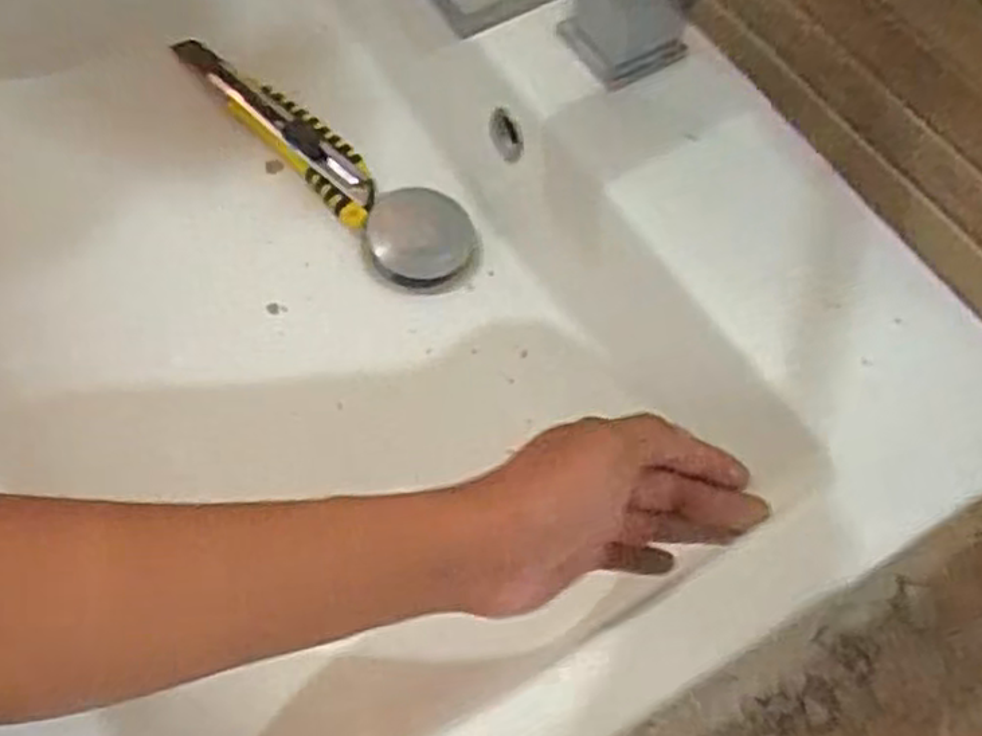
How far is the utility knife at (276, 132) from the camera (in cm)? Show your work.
Edge pixels: (180, 40), (366, 224)
True size parallel to the image plane ≈ 16.5 cm
Apparent size = sqrt((366 - 180)^2 + (224 - 40)^2) = 262 px
Focal length ≈ 920 px
Depth = focal length * true size / apparent size = 920 * 16.5 / 262 = 57.9 cm
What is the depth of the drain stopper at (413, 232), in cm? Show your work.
Edge pixels: (361, 238), (479, 238)
True size parallel to the image plane ≈ 7.2 cm
Apparent size = 479 - 361 = 118 px
Depth = focal length * true size / apparent size = 920 * 7.2 / 118 = 56.1 cm
